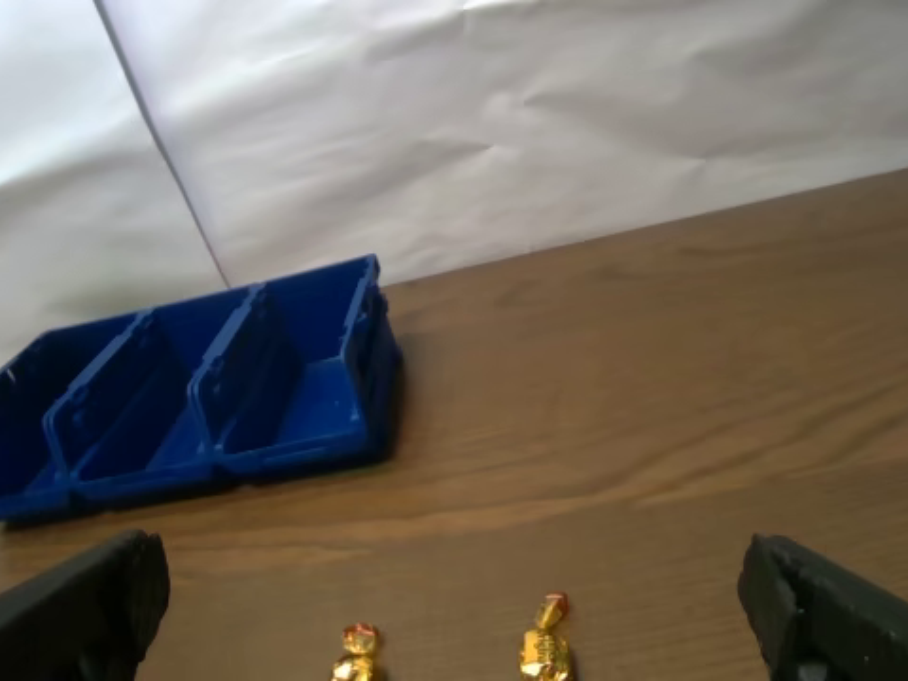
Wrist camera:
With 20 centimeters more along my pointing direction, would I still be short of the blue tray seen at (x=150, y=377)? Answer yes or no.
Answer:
Yes
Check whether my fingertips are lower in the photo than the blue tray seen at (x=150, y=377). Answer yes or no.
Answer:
Yes
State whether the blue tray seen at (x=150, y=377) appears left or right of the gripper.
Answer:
left
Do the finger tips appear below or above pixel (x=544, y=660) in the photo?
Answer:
Above
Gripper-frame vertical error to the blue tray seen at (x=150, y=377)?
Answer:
17.2 centimeters down
